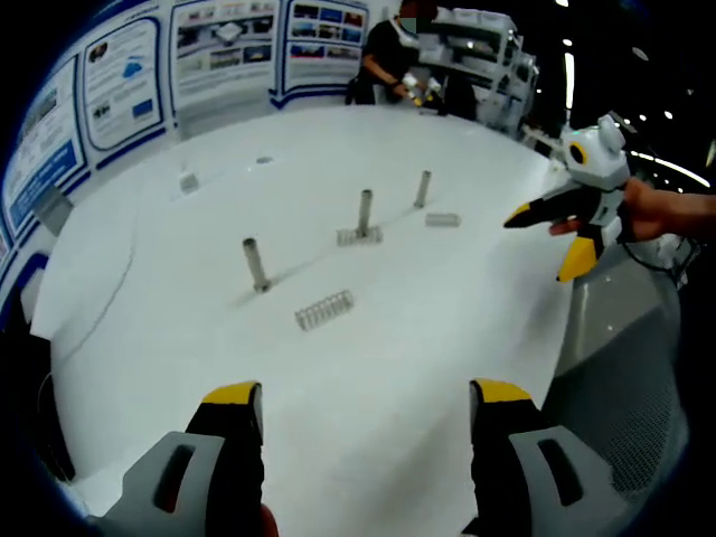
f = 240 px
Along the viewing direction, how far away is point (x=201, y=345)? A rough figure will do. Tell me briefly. The distance between the lens and point (x=201, y=345) is 0.17m.
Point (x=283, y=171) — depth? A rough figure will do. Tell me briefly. Measured from the camera, point (x=283, y=171) is 0.39m away.
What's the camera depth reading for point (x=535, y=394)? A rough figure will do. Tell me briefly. The distance between the lens and point (x=535, y=394) is 0.16m.
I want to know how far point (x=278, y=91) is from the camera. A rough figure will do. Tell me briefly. Looking through the camera, point (x=278, y=91) is about 1.60m away.
